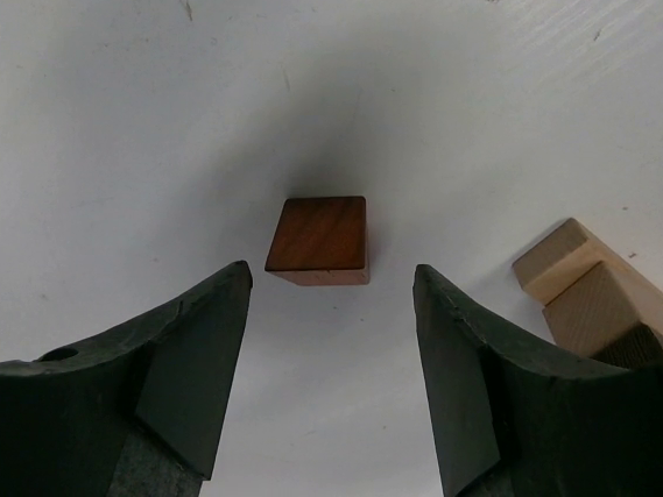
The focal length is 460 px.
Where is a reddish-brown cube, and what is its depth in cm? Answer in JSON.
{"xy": [319, 241], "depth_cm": 14.2}
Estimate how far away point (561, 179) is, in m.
0.160
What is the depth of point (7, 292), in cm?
20.2
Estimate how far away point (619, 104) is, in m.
0.145
